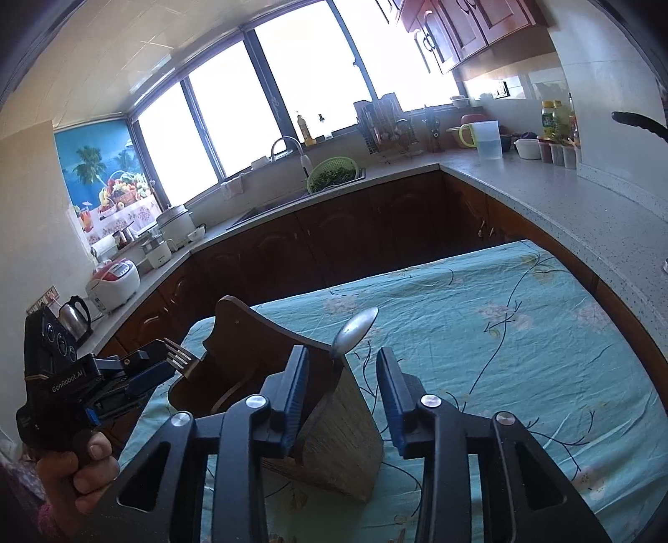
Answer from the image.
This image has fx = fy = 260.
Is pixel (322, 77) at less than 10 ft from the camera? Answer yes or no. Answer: Yes.
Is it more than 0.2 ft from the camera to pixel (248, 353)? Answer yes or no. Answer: Yes.
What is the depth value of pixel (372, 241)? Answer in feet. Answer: 4.2
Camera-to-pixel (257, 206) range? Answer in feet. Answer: 5.7
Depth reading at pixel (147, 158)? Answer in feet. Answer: 5.3
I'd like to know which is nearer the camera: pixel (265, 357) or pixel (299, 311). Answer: pixel (265, 357)
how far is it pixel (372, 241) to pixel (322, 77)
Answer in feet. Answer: 4.5
